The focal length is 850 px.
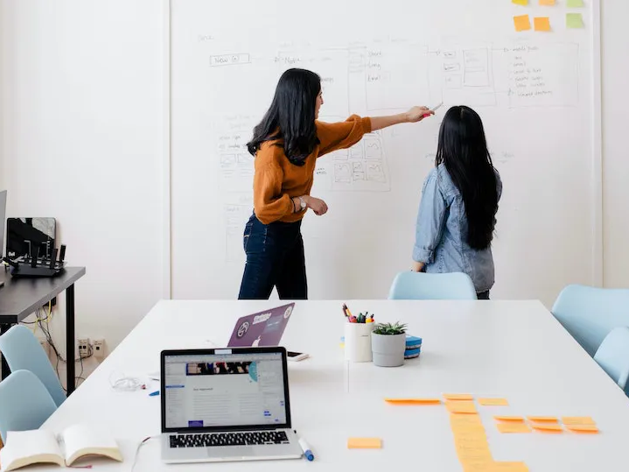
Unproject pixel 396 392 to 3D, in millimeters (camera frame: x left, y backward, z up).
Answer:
(-222, -2296, -423)

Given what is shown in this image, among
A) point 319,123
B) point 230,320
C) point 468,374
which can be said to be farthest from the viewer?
point 319,123

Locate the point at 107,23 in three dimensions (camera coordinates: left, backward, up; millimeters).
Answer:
(1079, -4489, 1108)

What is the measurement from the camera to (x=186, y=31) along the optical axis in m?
4.45

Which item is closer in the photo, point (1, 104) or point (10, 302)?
point (10, 302)

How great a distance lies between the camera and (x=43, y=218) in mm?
4554

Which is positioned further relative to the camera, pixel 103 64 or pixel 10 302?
pixel 103 64

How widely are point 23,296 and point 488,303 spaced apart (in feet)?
6.14

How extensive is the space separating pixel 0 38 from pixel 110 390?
111 inches

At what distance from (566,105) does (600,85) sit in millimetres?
199

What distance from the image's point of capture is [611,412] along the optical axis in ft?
7.01

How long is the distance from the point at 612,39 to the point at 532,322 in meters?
1.97

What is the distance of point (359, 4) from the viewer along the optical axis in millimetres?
4385

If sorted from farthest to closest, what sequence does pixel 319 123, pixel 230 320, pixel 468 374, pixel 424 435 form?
1. pixel 319 123
2. pixel 230 320
3. pixel 468 374
4. pixel 424 435

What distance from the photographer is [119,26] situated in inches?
177

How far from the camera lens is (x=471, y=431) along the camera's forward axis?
6.61ft

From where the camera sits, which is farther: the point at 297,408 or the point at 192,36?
the point at 192,36

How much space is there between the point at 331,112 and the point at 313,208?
2.70ft

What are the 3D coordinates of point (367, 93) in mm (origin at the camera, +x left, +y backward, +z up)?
(-276, -4395, 737)

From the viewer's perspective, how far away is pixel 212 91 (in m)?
4.46

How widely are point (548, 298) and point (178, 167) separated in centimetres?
207

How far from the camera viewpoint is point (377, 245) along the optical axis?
14.7ft

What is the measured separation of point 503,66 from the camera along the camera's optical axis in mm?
4351
